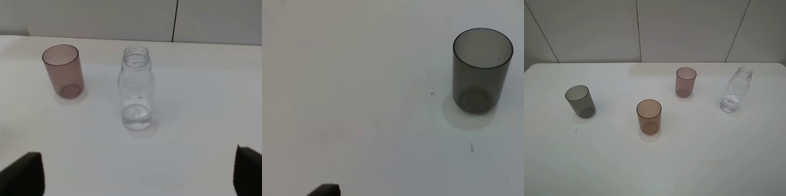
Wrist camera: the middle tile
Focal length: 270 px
The maximum extent of the grey cup near (x=481, y=70) is roughly 13 cm.
Edge to edge, the grey cup near (x=481, y=70) spans 8 cm.
The estimated depth of the grey cup near (x=481, y=70) from the camera is 35 cm.
